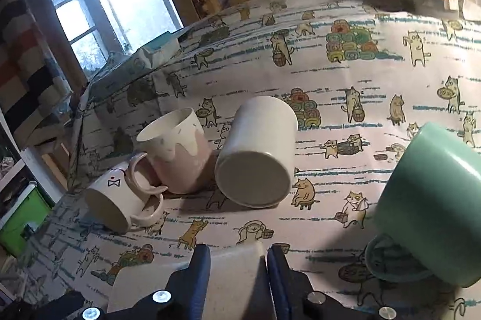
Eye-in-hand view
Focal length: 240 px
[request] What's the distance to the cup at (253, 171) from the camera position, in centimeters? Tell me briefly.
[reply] The cup at (253, 171) is at a depth of 21.5 centimeters.
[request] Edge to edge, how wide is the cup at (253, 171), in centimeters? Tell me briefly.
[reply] The true width of the cup at (253, 171) is 6.8 centimeters.
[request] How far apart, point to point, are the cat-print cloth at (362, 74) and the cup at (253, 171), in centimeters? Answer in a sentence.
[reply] The direct distance between the cat-print cloth at (362, 74) and the cup at (253, 171) works out to 21.8 centimeters.
